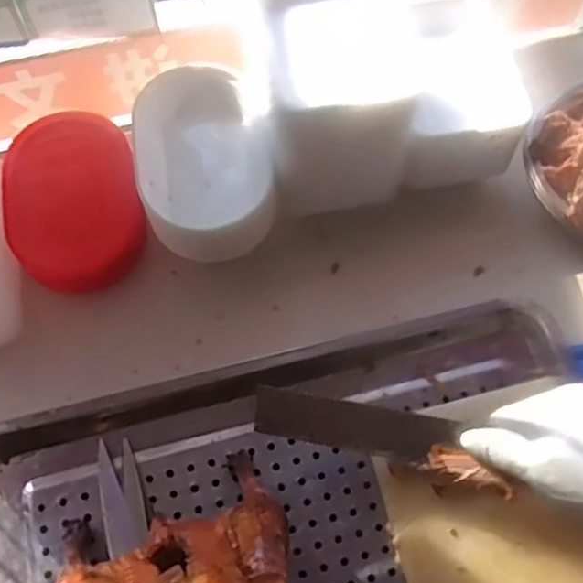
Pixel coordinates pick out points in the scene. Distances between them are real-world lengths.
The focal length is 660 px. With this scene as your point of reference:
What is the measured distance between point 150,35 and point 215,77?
0.224ft

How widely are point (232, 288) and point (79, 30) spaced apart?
26.4cm

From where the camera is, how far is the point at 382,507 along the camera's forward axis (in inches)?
19.57

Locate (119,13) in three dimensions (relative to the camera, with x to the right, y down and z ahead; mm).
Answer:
(-147, -239, 573)

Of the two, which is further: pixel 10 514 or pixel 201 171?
pixel 201 171

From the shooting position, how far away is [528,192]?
1.833 ft

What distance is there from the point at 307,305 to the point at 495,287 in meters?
0.173

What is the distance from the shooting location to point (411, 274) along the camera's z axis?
614 mm

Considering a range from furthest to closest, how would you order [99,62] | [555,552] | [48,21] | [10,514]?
[99,62]
[48,21]
[10,514]
[555,552]

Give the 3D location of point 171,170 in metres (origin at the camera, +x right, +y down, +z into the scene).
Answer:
(-0.114, -0.115, 0.634)

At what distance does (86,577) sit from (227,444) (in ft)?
0.486

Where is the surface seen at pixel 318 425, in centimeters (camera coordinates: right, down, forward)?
(2.0, 9.4, 46.4)

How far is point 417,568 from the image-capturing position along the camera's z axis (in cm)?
46.7

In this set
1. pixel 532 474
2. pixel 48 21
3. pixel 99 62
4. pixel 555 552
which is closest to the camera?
pixel 532 474

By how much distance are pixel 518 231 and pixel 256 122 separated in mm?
266

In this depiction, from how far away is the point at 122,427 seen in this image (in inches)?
20.74

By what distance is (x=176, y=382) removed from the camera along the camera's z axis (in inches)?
21.04

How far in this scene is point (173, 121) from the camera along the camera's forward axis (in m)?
0.635

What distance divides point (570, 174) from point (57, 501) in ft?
1.627

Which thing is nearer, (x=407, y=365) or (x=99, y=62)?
(x=407, y=365)

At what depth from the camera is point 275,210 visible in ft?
1.909

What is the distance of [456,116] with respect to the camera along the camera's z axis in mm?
711

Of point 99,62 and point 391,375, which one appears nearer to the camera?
point 391,375
